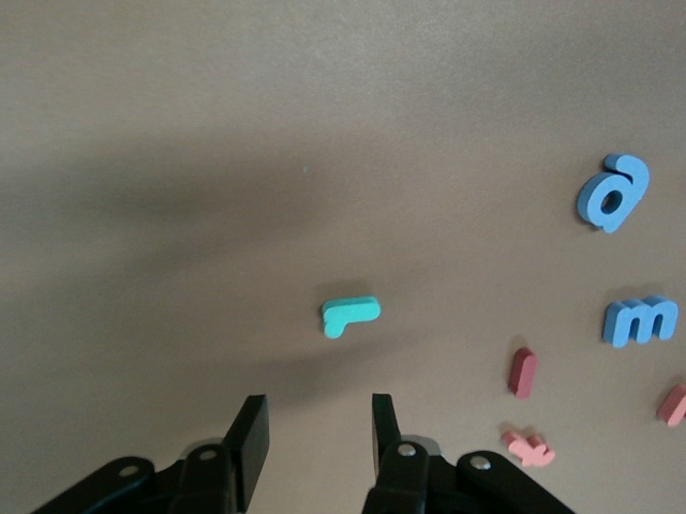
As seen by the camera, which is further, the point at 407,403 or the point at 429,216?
the point at 407,403

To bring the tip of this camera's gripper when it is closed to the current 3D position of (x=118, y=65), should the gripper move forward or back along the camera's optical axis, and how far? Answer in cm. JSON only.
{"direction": "back", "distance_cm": 1.9}

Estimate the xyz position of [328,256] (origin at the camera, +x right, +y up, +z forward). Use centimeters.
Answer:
(-0.8, 0.2, 18.3)

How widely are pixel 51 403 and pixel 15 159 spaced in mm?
110

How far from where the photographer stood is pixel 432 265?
193 mm

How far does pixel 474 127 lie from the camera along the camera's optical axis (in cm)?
17.3

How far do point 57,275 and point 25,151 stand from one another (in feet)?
0.16

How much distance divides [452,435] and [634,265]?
13.2cm

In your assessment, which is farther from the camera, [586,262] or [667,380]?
[667,380]

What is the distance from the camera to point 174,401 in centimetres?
19.7

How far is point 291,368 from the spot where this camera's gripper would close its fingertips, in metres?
0.04

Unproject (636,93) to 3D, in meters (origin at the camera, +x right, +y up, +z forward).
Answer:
(0.125, 0.073, 0.178)

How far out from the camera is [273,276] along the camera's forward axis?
0.18 metres

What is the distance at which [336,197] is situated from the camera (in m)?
0.17

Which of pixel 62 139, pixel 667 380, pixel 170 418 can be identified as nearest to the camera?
pixel 62 139

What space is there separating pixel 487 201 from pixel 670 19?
0.332 ft

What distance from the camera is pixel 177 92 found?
15.1cm

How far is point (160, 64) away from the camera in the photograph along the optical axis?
0.483 ft

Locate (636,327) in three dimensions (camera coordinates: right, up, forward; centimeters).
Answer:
(15.3, -3.5, 21.7)

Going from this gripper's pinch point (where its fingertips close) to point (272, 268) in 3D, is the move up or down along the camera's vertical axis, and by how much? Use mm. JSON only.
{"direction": "up", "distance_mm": 59}

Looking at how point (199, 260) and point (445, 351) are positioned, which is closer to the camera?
point (199, 260)

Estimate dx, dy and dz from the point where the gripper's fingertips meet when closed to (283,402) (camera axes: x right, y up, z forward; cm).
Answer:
(-2.1, -0.8, 4.3)

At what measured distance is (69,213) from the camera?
0.16 m

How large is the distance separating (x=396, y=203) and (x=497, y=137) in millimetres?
51

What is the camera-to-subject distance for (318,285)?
18.8 cm

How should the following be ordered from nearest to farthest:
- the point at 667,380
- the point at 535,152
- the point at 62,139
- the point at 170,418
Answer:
the point at 62,139
the point at 535,152
the point at 170,418
the point at 667,380

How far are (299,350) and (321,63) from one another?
12.5cm
